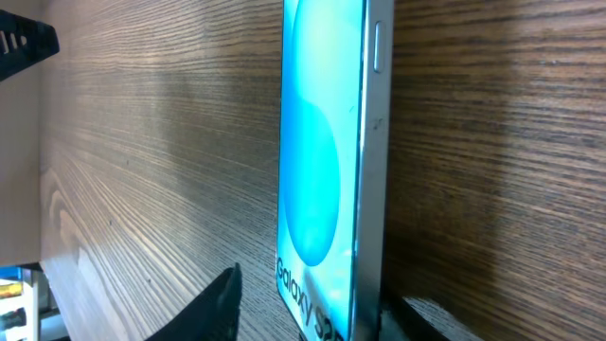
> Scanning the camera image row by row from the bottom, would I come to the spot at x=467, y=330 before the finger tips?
Yes.
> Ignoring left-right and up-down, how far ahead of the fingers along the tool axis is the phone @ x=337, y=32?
16mm.
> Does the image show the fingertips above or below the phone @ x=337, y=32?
Below.
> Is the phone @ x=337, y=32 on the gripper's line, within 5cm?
No.
